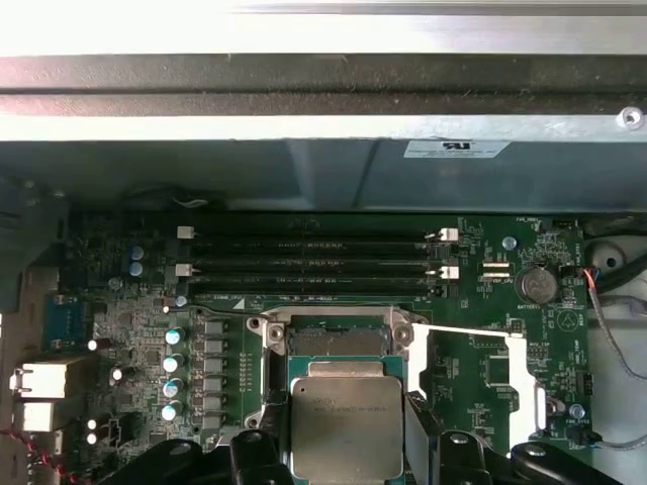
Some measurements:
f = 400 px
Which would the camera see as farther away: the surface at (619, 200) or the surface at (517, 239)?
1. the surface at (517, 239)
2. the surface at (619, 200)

1

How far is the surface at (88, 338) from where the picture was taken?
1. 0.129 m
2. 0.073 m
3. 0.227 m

3

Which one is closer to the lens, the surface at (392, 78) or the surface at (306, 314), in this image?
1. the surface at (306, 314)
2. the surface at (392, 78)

2

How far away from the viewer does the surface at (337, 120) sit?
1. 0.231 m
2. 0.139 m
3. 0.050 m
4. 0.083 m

4

